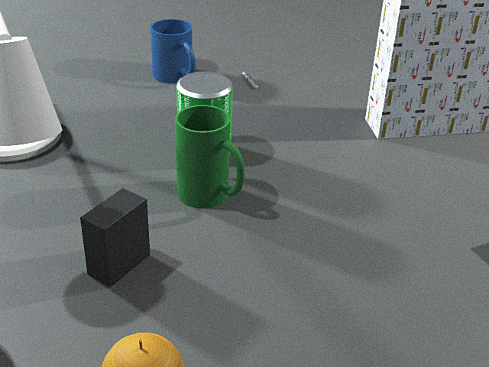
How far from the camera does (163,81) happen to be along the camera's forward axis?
1.149 m

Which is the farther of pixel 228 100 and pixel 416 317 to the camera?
pixel 228 100

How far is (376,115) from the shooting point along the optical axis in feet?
3.363

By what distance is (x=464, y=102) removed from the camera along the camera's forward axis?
3.332 ft

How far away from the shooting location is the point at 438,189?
92.7cm

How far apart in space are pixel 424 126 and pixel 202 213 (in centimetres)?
37.7

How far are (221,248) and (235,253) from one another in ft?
0.063

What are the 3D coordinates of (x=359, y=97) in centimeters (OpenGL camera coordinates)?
(18.7, 14.0, -113.2)

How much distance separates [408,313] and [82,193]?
42.9cm

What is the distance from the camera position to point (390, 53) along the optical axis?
953 millimetres

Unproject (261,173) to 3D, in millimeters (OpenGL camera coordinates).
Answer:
(23, 13, -943)

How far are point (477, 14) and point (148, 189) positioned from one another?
1.636 feet

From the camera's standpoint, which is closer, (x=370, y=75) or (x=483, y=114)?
(x=483, y=114)

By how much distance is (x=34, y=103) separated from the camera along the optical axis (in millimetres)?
637

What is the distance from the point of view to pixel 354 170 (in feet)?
3.138

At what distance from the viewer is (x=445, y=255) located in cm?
81.7

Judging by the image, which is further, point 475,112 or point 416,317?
point 475,112

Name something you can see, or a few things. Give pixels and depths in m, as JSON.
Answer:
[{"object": "mug", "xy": [172, 50], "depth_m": 1.115}]
